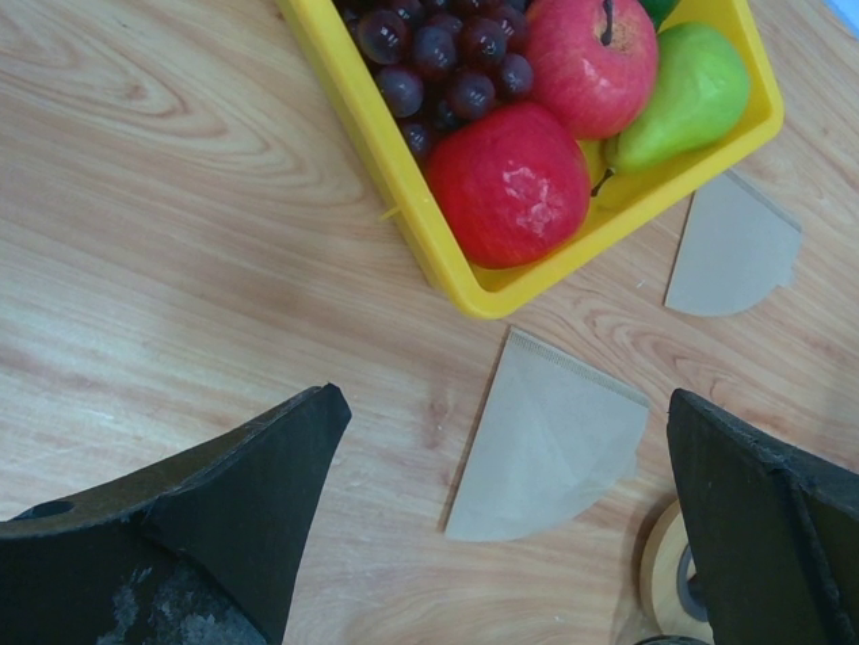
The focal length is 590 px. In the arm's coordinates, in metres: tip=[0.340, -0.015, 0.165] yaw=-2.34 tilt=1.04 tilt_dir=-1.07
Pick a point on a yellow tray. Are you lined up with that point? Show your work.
Yellow tray: at (487, 292)
Going straight down, the gripper lands at: (351, 383)
Offset right in the picture ≈ 0.045 m
Offset up in the picture ≈ 0.042 m
Picture right, in the arm's axes = (cos(yaw), sin(yaw)) = (cos(-2.34), sin(-2.34)) = (-0.696, -0.718)
Picture up, in the arm's axes = (-sin(yaw), cos(yaw)) = (0.718, -0.696)
Move = offset right * picture right + offset up * picture up = 0.045 * (-0.696, -0.718) + 0.042 * (0.718, -0.696) = (-0.001, -0.062) m
Target = tip + move = (0.340, -0.015) + (-0.001, -0.062) = (0.339, -0.077) m
Length of the move = sqrt((-0.001)^2 + (-0.062)^2) = 0.062 m
Lined up (within 0.02 m)? 0.062 >= 0.02, so no
